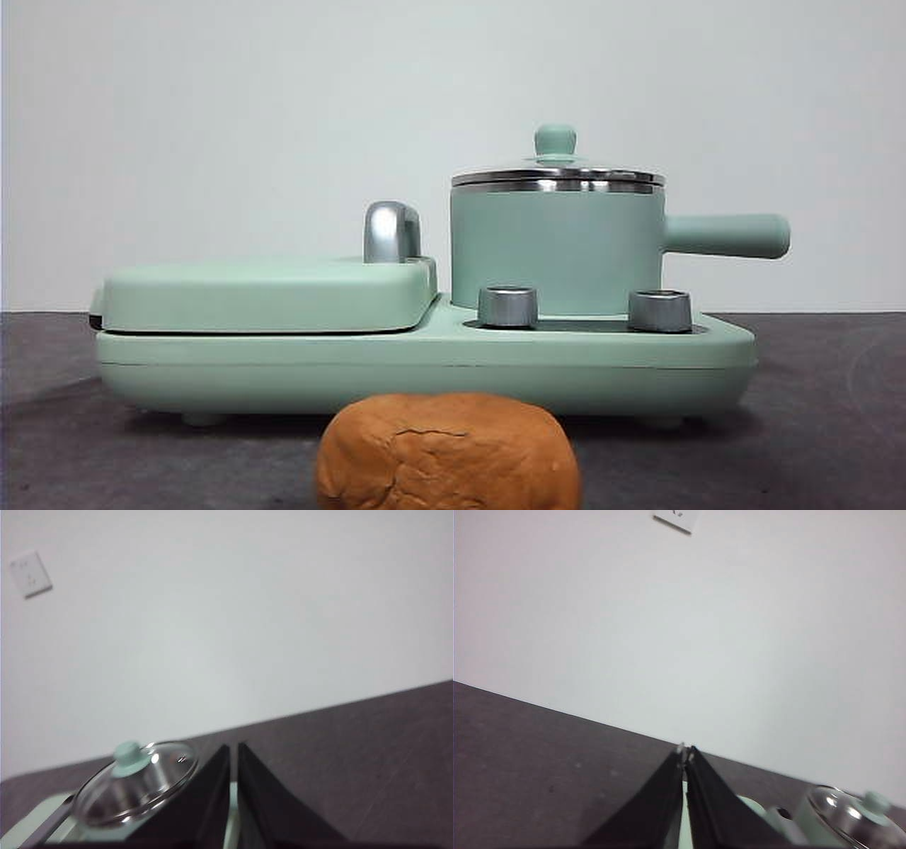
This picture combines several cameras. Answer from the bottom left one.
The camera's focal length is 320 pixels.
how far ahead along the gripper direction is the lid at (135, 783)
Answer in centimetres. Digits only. 18.6
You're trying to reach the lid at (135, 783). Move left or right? left
